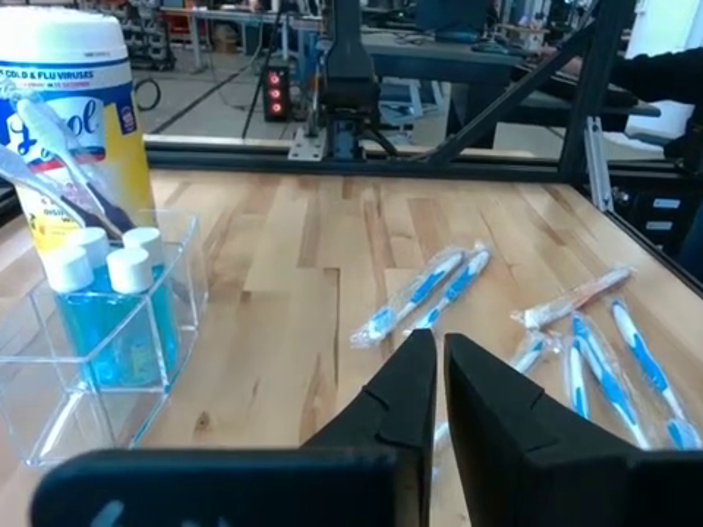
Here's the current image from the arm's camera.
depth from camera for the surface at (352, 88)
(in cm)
roughly 66.1 centimetres
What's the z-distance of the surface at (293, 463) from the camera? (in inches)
roughly 1.4 inches
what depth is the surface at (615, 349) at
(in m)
roughly 0.366 metres
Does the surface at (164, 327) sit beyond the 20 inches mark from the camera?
no
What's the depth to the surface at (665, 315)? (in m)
roughly 0.410 metres
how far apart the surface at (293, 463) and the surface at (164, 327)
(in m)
roughly 0.306 metres
